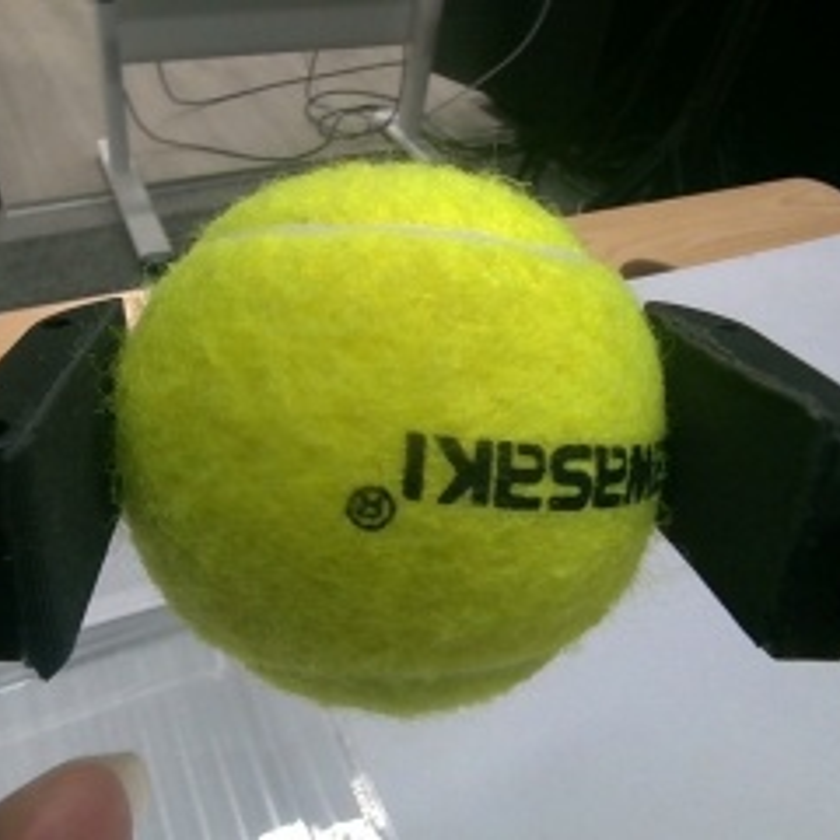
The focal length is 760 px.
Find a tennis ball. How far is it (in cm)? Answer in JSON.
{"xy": [390, 372], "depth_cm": 8.0}
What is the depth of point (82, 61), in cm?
226.2
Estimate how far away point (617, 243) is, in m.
0.537
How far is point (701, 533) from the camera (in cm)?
9.4
